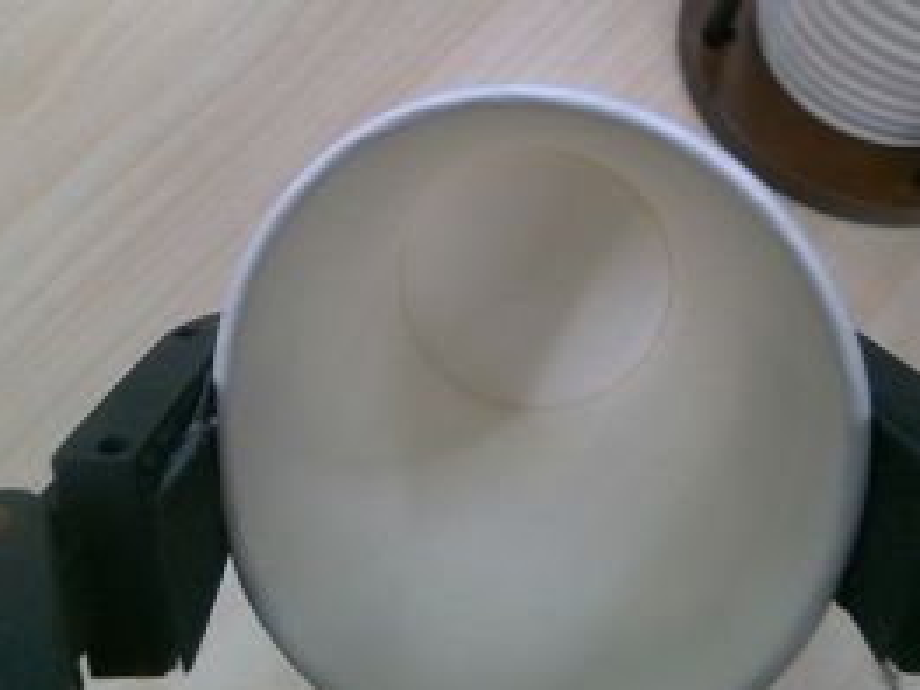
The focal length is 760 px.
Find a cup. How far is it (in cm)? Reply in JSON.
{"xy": [540, 429], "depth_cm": 11.9}
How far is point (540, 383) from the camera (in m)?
0.127
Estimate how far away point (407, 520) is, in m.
0.097
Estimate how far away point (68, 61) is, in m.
0.224
